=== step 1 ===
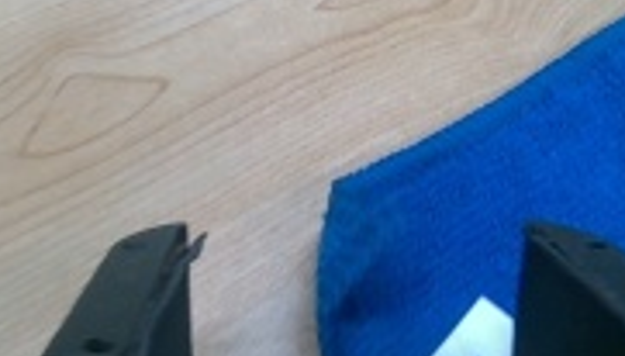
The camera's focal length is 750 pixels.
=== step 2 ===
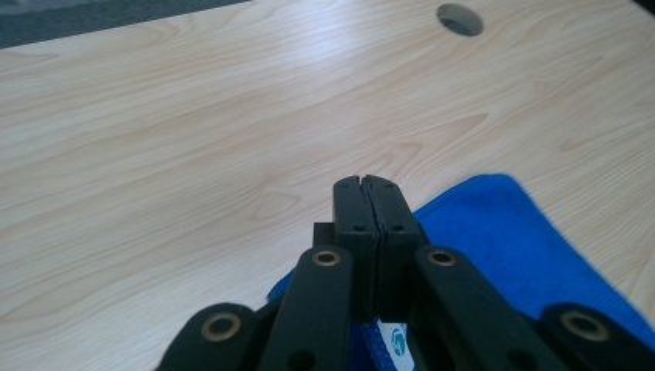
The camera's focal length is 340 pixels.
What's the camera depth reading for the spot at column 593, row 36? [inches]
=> 13.9 inches
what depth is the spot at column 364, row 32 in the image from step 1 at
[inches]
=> 6.4 inches
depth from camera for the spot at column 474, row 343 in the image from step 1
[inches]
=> 5.0 inches
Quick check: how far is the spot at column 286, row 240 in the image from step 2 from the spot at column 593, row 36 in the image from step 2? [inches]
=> 15.5 inches
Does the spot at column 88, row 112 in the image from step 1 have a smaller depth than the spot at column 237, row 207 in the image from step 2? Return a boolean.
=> true
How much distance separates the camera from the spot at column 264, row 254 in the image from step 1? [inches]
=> 5.3 inches
